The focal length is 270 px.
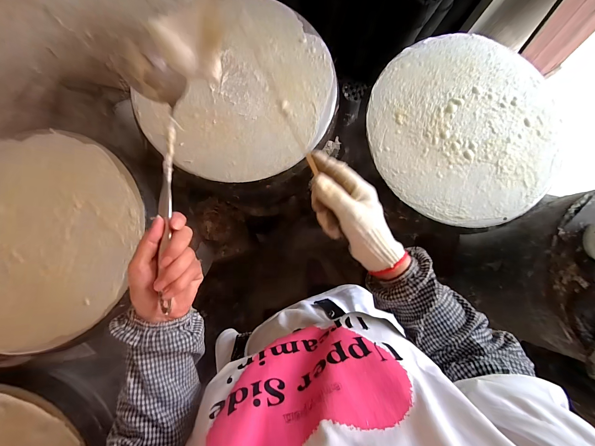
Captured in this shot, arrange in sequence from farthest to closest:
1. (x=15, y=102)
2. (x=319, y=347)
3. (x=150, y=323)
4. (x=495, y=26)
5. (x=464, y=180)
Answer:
(x=495, y=26), (x=15, y=102), (x=464, y=180), (x=319, y=347), (x=150, y=323)

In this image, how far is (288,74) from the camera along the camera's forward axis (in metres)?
0.545

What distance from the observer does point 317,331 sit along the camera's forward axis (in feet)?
1.222

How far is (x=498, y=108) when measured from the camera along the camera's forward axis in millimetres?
555

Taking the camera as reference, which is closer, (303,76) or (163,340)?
(163,340)

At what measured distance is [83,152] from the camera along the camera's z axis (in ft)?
1.677

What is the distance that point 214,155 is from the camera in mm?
518

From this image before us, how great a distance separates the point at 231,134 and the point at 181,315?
345mm

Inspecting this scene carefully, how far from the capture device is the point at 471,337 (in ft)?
1.066

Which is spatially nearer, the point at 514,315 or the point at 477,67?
the point at 477,67

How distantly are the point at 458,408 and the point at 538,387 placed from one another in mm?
96

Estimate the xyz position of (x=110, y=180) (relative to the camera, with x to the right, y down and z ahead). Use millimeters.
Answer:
(-348, -79, 507)

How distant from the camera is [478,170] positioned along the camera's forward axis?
20.87 inches

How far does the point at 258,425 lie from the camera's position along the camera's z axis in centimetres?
25.2

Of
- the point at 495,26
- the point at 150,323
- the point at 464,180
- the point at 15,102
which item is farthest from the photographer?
the point at 495,26

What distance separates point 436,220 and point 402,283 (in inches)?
9.80

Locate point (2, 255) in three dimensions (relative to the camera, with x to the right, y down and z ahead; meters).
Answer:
(-0.516, 0.057, 0.478)

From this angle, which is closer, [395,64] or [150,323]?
[150,323]

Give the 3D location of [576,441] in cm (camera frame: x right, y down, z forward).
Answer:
(21.3, 16.7, 20.8)

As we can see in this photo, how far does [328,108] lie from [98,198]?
46.8cm

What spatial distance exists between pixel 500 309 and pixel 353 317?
1.911ft

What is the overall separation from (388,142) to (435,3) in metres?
0.508

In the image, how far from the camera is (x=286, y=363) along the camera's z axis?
0.323 m
